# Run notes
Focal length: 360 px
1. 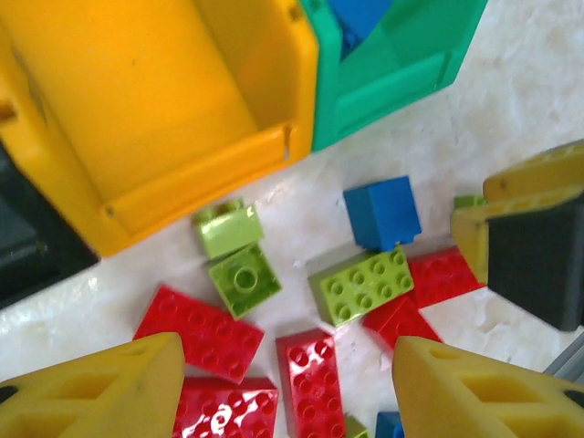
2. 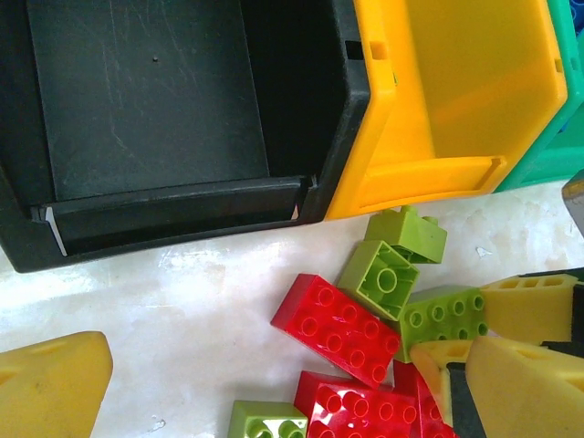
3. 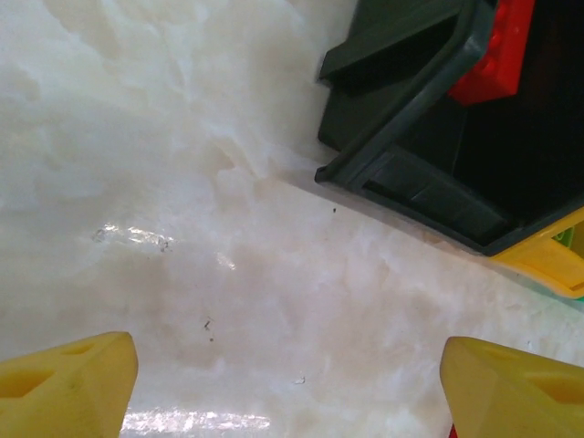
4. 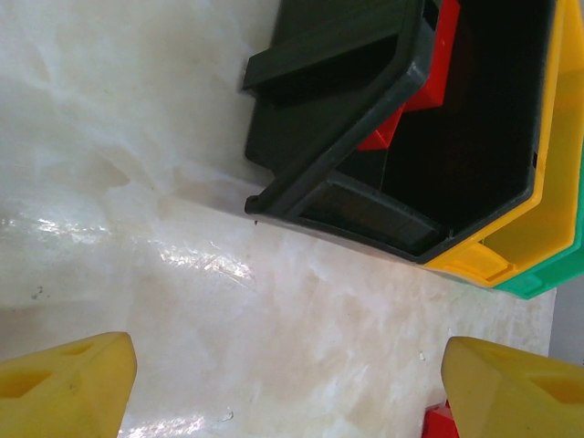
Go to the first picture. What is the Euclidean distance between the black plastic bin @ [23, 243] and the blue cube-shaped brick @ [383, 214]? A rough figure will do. 18 cm
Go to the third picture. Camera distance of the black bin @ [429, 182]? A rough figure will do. 15 cm
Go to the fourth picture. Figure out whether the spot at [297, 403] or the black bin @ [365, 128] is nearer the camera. the black bin @ [365, 128]
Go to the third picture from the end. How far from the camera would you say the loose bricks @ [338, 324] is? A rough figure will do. 18 cm
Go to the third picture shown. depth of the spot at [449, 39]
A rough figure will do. 11 cm
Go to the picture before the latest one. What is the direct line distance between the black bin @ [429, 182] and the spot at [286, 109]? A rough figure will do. 7 cm
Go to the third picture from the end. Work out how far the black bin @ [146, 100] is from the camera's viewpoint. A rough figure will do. 17 cm
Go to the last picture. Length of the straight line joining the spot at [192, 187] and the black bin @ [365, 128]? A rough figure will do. 7 cm
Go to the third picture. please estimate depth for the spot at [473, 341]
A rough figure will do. 8 cm
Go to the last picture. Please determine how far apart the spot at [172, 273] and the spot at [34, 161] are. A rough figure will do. 6 cm
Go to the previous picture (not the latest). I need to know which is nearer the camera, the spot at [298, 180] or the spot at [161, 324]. the spot at [161, 324]
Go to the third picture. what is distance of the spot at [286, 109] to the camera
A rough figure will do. 16 cm
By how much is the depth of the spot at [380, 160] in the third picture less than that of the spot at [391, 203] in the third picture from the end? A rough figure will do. 5 cm
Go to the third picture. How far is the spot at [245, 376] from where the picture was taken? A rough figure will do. 16 cm
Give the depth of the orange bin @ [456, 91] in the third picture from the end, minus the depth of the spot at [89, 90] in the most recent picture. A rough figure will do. 11 cm
